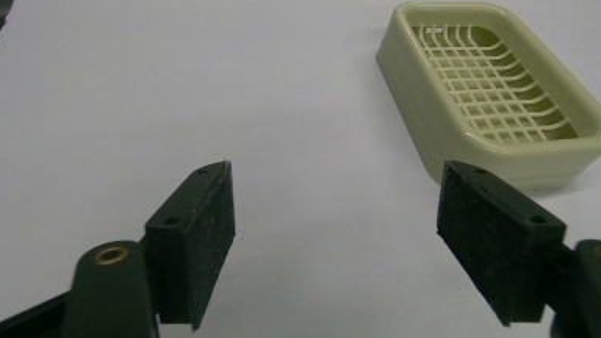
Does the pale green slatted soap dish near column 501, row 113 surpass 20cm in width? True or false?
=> False.
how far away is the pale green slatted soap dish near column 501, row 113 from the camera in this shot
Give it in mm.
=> 189
